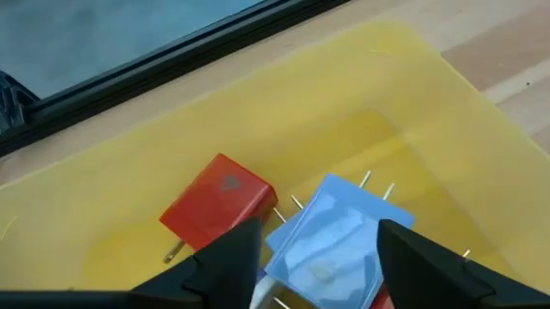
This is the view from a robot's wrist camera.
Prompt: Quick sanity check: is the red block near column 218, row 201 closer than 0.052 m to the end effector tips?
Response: no

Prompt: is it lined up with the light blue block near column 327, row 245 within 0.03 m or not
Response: yes

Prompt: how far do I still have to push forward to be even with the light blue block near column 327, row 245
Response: 2.1 cm along the approach axis.

